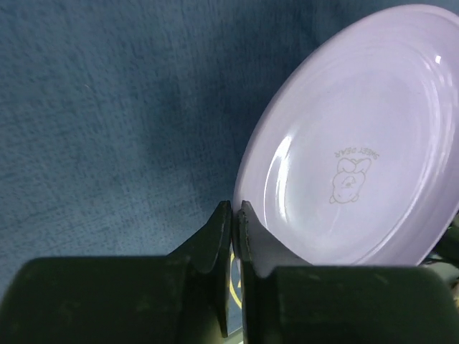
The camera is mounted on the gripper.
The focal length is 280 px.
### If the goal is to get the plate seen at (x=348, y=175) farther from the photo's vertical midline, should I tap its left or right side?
left

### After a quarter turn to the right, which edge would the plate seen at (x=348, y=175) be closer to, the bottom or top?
bottom

